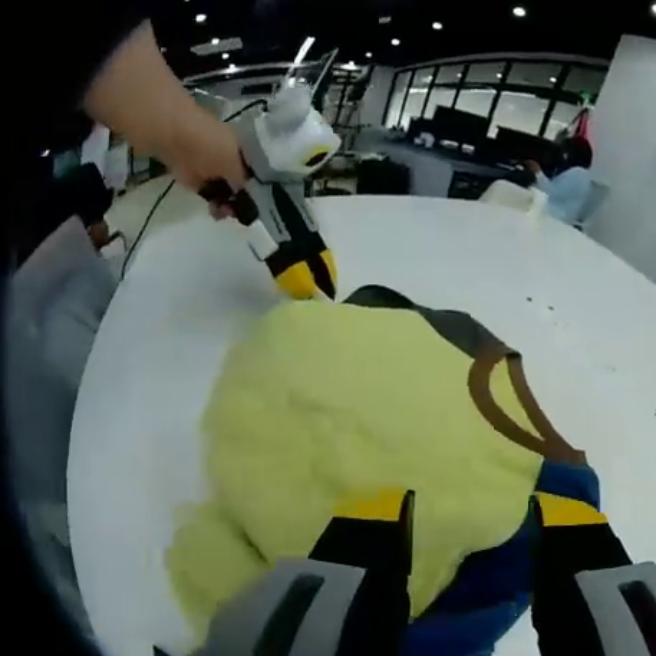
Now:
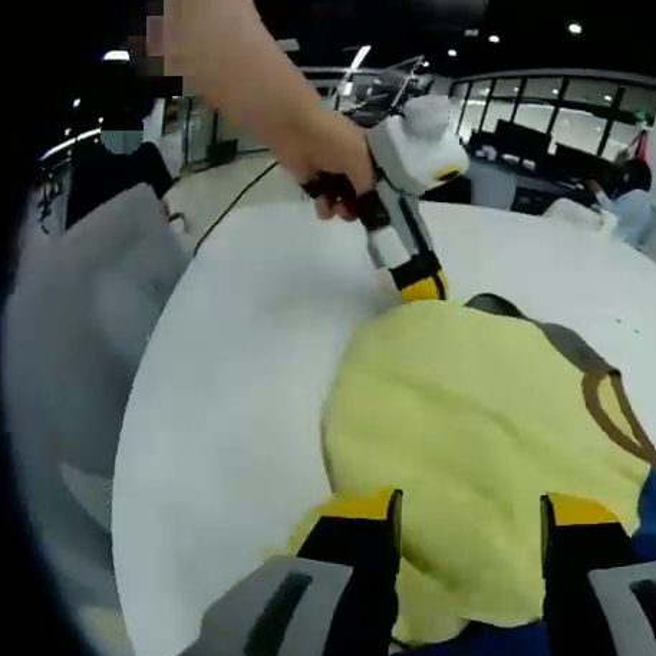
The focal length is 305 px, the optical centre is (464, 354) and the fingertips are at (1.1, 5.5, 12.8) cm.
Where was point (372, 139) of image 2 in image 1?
[241, 138]
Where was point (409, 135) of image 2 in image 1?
[272, 128]
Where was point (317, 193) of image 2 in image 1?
[210, 198]
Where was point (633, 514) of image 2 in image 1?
[522, 513]
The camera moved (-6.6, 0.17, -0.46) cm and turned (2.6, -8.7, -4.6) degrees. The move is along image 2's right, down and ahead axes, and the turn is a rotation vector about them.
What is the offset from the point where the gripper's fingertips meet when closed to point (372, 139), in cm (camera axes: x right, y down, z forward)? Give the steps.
Same point in image 1: (241, 138)
Lens distortion: too large to triangulate
Depth by eye ≈ 18.8 cm
Right of the camera ≈ -7.2 cm
Down from the camera ≈ -16.9 cm
From the fingertips = (right, down, depth) - fingertips = (-7.2, -16.9, 18.8) - (1.1, 5.5, 12.8) = (-8.3, -22.4, 6.0) cm
Is that point where the fingertips would close? no
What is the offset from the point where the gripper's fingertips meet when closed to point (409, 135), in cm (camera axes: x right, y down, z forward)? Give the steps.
Same point in image 1: (272, 128)
Lens distortion: too large to triangulate
Depth by eye ≈ 18.7 cm
Right of the camera ≈ -4.2 cm
Down from the camera ≈ -16.8 cm
From the fingertips = (right, down, depth) - fingertips = (-4.2, -16.8, 18.7) - (1.1, 5.5, 12.8) = (-5.3, -22.3, 5.9) cm
Is that point where the fingertips would close? no
